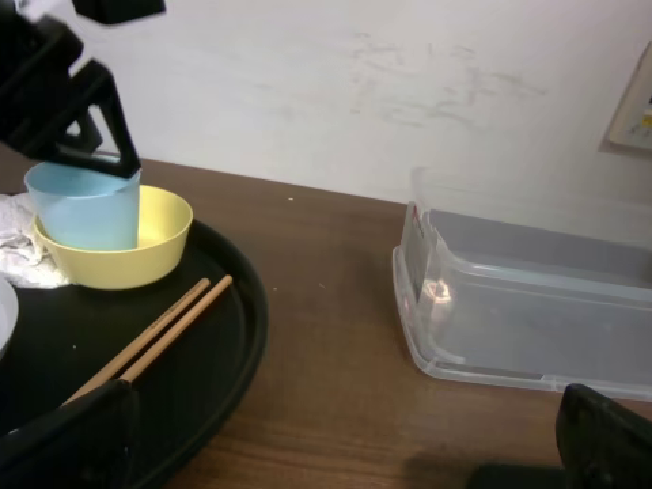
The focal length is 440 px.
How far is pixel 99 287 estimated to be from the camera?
0.358 meters

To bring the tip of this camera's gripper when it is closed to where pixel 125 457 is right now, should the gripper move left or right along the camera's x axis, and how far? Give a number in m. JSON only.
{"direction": "left", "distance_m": 0.045}

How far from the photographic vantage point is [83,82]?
0.801 feet

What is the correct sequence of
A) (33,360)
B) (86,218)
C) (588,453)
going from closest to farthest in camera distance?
(588,453) → (33,360) → (86,218)

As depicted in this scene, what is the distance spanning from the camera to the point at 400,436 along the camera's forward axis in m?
0.288

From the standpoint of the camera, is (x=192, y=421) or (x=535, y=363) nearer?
(x=192, y=421)

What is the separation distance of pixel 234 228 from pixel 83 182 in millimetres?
168

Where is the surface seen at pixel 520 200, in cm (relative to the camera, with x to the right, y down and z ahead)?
(20.5, -4.6, 45.4)

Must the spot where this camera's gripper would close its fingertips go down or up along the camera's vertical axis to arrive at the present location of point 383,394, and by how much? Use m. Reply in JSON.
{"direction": "down", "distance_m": 0.074}

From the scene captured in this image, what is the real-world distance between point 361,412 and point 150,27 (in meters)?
0.505

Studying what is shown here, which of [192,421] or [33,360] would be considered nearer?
[192,421]

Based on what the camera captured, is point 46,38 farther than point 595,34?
No

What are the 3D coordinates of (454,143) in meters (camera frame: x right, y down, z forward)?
(0.172, -0.135, 0.581)

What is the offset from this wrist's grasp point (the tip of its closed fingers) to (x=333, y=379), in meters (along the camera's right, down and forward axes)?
(0.002, 0.065, 0.229)

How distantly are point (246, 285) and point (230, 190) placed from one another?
0.754ft

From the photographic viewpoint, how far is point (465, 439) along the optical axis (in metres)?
0.293

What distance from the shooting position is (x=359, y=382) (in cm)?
32.5

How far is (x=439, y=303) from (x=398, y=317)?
0.087 metres

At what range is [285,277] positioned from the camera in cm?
42.6

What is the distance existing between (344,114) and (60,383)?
432mm

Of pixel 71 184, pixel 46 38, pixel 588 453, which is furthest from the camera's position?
pixel 71 184

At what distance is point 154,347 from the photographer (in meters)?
0.310

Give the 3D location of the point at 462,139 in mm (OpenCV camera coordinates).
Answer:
(182, -140, 578)

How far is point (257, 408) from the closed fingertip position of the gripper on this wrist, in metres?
0.216

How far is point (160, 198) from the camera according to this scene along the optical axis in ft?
1.385

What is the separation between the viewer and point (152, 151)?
2.024 feet

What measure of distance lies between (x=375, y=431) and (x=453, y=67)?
439 mm
